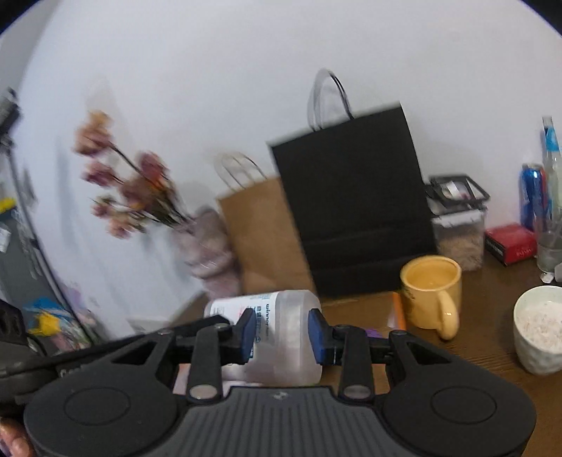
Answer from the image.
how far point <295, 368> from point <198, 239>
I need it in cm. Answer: Approx. 52.7 centimetres.
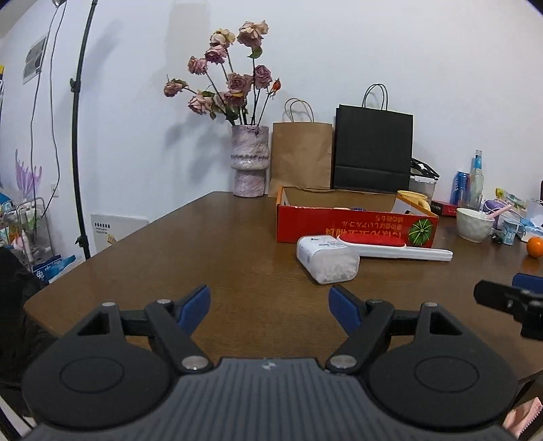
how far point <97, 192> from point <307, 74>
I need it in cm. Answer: Approx. 110.8 centimetres.
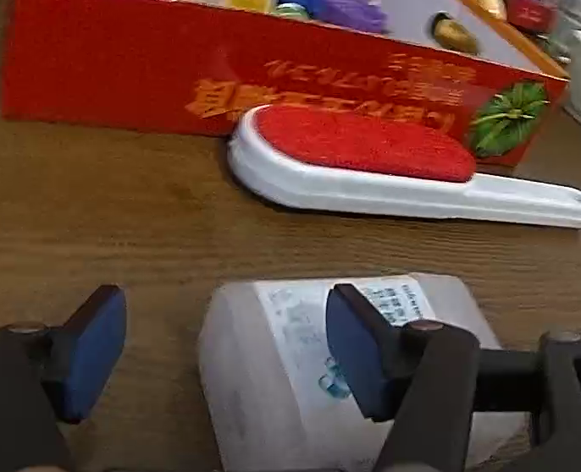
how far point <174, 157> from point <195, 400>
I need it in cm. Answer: Approx. 12.6 centimetres.
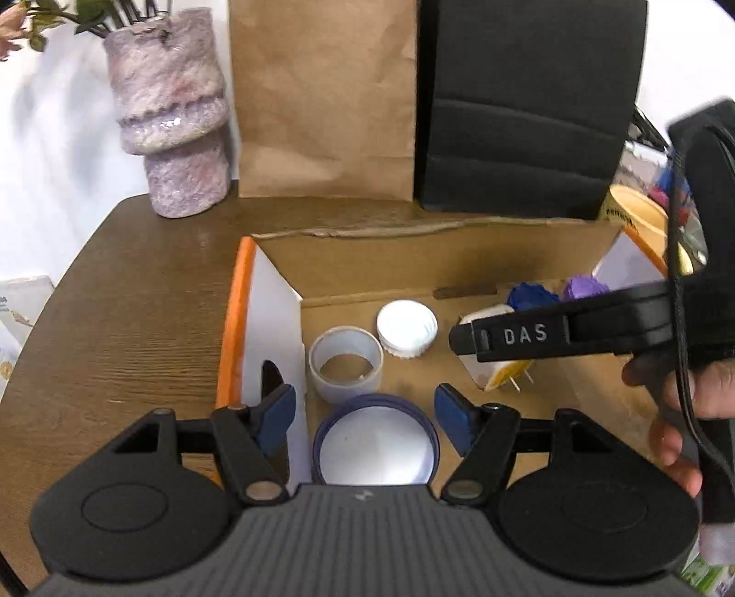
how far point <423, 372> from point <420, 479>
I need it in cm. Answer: Approx. 7.4 centimetres.
